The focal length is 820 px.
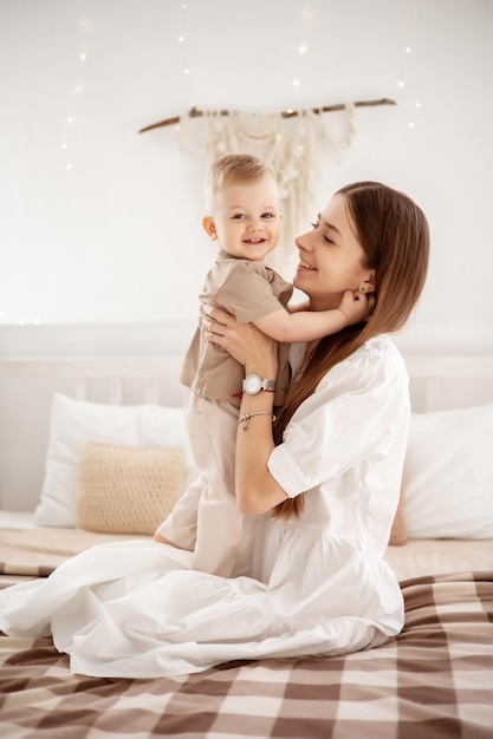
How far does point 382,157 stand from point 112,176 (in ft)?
3.32

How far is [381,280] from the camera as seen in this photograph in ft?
5.32

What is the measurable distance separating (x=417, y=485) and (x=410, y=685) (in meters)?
1.20

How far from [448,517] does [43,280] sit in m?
1.79

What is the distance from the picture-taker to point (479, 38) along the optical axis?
2.84 metres

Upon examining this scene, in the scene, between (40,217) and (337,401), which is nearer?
(337,401)

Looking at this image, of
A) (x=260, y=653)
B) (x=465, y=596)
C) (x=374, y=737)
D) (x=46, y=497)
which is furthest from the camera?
(x=46, y=497)

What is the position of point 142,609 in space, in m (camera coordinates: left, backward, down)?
(0.18, -1.46, 0.43)

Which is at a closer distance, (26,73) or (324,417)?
(324,417)

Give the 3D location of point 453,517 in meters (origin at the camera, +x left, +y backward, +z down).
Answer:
(-0.61, -2.45, 0.44)

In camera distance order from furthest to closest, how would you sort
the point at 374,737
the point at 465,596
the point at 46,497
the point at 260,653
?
1. the point at 46,497
2. the point at 465,596
3. the point at 260,653
4. the point at 374,737

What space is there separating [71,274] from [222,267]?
1.63m

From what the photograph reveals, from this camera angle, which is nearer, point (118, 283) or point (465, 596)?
point (465, 596)

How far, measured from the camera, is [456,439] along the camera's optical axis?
256cm

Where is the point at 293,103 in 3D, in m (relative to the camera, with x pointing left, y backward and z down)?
(-0.17, -2.96, -0.96)

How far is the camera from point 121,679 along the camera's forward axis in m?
1.41

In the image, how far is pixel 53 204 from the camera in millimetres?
3197

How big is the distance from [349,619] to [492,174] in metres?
1.88

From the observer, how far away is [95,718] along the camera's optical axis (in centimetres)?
123

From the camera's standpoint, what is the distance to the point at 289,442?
1.51 m

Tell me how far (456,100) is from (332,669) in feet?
6.98

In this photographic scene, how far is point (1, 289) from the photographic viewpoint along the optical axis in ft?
10.8

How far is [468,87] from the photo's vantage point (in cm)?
286
